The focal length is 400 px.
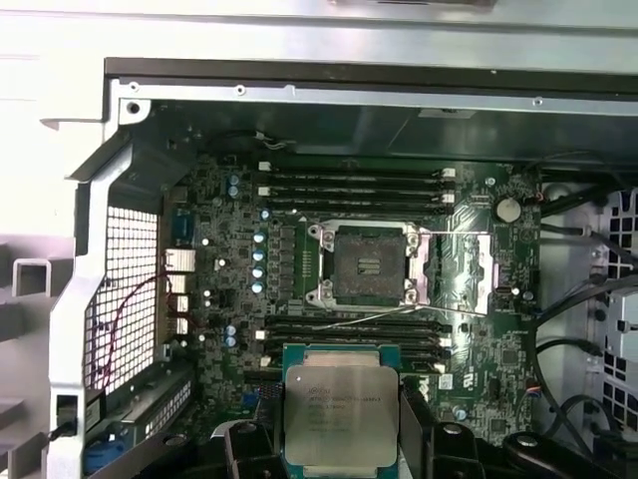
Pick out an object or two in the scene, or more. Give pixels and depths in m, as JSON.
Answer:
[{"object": "cpu", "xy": [338, 410], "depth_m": 0.151}]

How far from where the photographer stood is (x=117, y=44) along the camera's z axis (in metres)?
0.186

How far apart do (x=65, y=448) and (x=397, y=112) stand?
23.7cm

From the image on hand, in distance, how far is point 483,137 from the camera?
0.259 meters

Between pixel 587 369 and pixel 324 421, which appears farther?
pixel 587 369

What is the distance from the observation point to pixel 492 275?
28.0 cm

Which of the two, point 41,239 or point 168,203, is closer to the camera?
point 168,203

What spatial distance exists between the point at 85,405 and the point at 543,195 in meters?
0.377

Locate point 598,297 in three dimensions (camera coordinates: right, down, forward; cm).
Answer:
(25.1, 4.8, 34.8)

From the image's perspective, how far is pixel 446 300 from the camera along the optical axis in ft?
1.108

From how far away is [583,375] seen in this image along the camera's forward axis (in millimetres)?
350

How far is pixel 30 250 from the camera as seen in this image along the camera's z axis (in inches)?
13.89

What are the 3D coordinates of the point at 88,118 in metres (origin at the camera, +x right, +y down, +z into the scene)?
(-0.109, -0.060, 0.187)

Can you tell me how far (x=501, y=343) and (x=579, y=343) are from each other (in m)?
0.072

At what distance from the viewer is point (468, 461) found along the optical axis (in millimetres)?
97

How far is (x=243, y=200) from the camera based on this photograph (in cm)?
33.7

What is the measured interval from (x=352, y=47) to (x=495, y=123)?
0.092 m

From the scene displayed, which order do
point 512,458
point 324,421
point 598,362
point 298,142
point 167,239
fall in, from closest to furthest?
point 512,458
point 324,421
point 298,142
point 167,239
point 598,362
